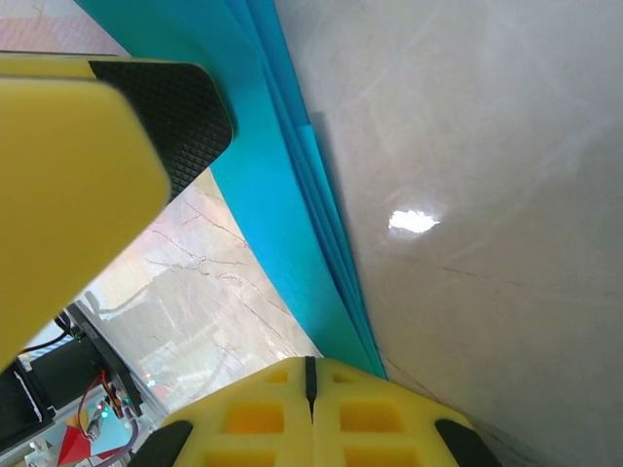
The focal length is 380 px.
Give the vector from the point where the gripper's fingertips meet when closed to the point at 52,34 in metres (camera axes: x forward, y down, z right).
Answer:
(0.045, -0.108, -0.094)

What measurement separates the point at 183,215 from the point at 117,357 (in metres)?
0.349

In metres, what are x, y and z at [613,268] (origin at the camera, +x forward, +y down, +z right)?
(0.041, 0.004, 0.033)

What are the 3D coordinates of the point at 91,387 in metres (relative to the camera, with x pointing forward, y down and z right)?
(0.424, 0.171, -0.241)

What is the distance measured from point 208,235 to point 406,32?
80 mm

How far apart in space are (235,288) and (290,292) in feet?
0.104

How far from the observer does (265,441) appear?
58 mm

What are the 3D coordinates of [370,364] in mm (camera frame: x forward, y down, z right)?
(77, 26, 13)

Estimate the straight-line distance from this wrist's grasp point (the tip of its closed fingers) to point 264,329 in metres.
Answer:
0.023

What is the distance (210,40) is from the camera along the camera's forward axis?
0.066 meters

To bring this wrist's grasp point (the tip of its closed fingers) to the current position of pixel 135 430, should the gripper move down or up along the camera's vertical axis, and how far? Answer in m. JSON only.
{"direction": "down", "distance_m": 0.200}

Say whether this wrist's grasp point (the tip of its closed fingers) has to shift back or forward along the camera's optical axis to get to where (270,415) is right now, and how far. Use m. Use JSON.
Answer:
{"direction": "back", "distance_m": 0.022}

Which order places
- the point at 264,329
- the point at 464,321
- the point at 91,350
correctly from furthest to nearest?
the point at 91,350 > the point at 264,329 > the point at 464,321

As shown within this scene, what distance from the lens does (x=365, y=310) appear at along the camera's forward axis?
0.074 metres

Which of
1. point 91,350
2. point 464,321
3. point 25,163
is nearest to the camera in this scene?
point 25,163

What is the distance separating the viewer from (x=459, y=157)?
0.157ft

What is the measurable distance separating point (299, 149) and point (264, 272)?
0.040 m

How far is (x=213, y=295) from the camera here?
0.127m

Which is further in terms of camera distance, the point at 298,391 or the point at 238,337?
the point at 238,337

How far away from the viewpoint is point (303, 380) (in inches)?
3.02

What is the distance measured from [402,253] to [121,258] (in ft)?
0.590

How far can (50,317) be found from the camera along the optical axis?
37 mm

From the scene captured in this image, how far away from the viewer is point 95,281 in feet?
0.971

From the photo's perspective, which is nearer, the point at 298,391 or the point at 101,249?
the point at 101,249

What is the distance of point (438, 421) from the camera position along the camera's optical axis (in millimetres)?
62

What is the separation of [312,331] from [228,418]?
1.07 inches
